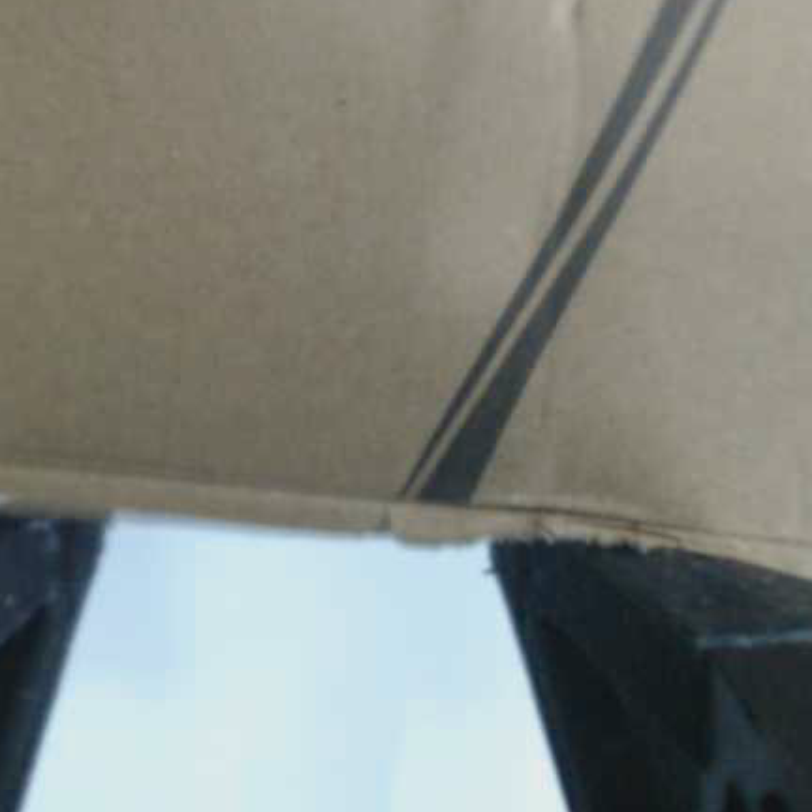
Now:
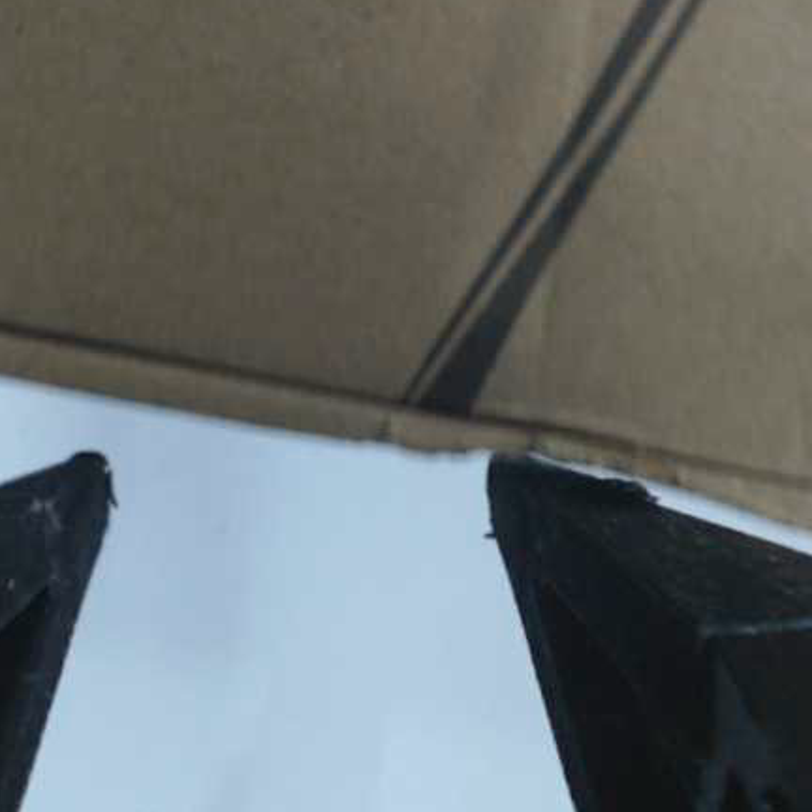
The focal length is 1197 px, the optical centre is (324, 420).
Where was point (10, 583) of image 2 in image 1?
on the gripper
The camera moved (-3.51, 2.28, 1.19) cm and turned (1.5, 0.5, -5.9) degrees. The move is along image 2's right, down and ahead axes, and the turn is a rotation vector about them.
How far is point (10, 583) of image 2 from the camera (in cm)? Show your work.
In image 1: it moves with the camera, so can't triangulate
Depth ≈ 12.0 cm
